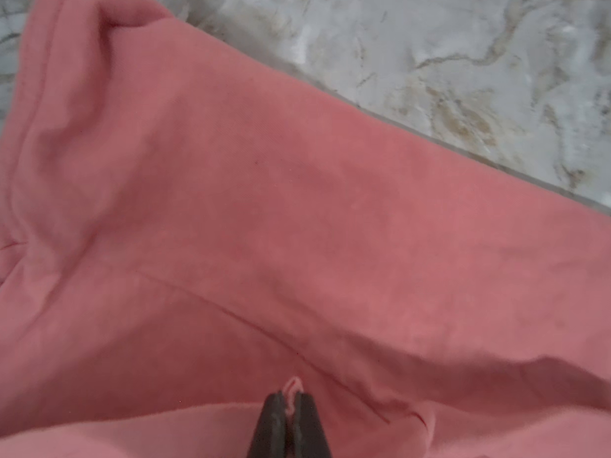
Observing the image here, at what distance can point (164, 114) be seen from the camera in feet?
0.512

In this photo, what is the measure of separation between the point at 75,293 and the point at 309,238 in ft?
0.347

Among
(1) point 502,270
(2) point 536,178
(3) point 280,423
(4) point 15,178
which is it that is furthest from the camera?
(2) point 536,178

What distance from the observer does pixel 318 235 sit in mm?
164

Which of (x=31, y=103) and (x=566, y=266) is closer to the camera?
(x=31, y=103)

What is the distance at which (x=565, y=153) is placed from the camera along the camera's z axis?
199 millimetres

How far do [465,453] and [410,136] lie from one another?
146 mm

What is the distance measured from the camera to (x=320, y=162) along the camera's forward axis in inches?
6.63

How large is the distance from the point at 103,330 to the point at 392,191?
0.482 feet

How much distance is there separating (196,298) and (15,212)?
3.32 inches

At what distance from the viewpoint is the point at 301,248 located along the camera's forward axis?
6.37 inches

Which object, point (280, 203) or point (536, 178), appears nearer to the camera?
point (280, 203)

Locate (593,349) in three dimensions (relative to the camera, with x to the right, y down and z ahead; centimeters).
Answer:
(14.5, 5.6, 17.4)

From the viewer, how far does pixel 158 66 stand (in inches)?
6.32

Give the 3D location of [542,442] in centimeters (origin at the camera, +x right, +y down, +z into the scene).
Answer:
(11.4, 9.6, 16.6)

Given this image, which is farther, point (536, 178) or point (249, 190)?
point (536, 178)

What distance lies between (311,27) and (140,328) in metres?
0.169

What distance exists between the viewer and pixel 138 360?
0.144m

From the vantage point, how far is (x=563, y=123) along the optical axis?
20.2cm

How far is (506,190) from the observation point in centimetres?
18.2

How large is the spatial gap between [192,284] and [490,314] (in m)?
0.146

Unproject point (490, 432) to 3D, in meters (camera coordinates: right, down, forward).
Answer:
(0.087, 0.090, 0.161)

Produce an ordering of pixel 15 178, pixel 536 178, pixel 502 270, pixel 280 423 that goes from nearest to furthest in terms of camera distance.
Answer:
pixel 280 423 → pixel 15 178 → pixel 502 270 → pixel 536 178
